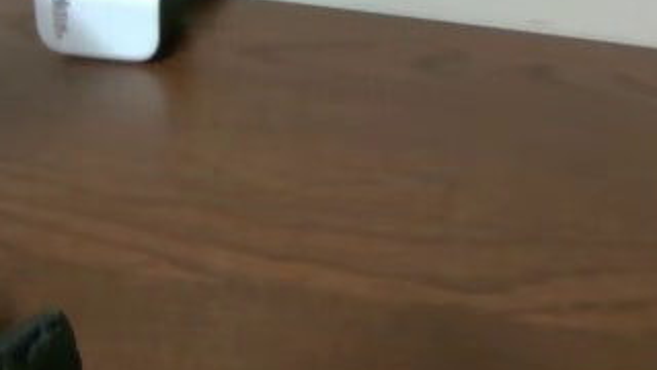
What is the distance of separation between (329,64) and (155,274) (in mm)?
239

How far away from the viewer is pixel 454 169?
409mm

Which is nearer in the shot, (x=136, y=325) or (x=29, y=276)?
(x=136, y=325)

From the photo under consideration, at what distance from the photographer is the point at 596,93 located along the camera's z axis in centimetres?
49.8

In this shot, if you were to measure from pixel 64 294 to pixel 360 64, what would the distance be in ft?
0.919

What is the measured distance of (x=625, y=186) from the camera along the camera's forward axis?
0.403 m

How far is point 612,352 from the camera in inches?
11.85

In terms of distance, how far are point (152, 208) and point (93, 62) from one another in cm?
17.8

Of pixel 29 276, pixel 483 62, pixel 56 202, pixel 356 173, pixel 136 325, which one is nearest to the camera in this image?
pixel 136 325

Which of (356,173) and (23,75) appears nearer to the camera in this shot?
(356,173)

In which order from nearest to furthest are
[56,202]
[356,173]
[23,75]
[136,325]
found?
[136,325], [56,202], [356,173], [23,75]

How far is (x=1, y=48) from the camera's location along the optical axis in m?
0.504

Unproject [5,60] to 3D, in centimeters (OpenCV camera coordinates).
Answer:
(-22.7, -8.9, 49.1)

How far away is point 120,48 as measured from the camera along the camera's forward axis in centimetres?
48.4

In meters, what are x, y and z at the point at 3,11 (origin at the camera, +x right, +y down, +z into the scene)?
(-0.260, -0.141, 0.555)

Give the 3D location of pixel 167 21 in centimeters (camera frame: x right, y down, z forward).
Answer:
(-11.8, -12.1, 49.9)

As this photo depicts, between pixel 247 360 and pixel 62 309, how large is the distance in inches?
3.44

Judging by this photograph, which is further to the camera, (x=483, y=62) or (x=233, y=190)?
(x=483, y=62)

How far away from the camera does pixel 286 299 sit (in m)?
0.323

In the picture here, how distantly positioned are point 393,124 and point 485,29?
190mm

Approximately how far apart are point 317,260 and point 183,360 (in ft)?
0.269

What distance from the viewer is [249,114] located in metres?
0.449

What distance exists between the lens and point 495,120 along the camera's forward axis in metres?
0.460
